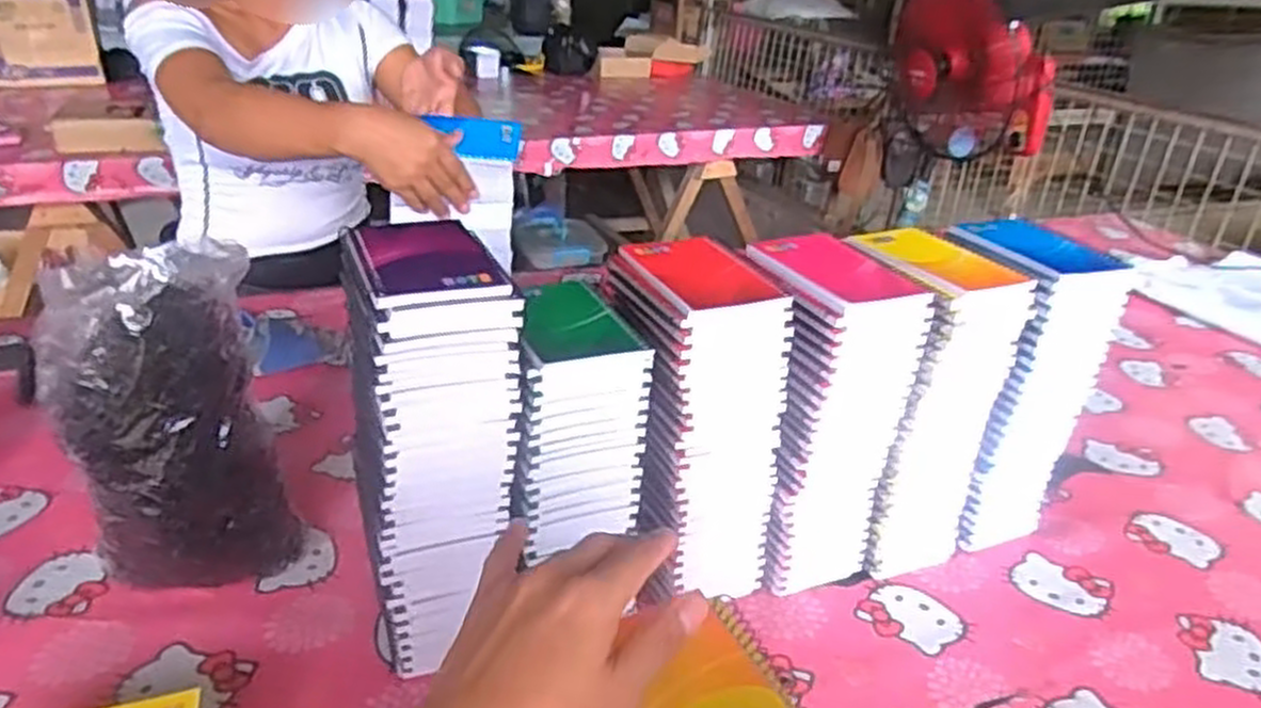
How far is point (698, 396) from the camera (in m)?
0.637
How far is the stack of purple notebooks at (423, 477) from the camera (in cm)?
62.5
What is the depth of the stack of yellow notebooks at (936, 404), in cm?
75.0
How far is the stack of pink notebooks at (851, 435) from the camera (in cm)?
71.3
